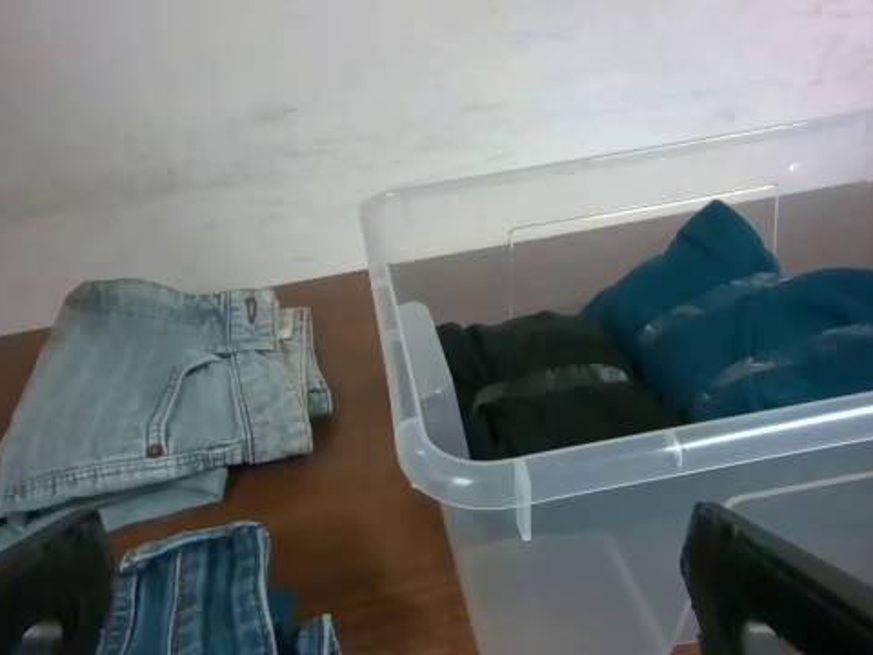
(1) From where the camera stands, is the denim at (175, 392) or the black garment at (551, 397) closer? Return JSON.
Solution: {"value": "black garment"}
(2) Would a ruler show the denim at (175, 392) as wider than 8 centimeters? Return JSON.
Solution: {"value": true}
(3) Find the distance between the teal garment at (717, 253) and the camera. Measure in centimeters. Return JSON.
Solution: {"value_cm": 35.6}
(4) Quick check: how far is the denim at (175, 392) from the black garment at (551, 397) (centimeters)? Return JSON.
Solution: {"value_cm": 24.3}
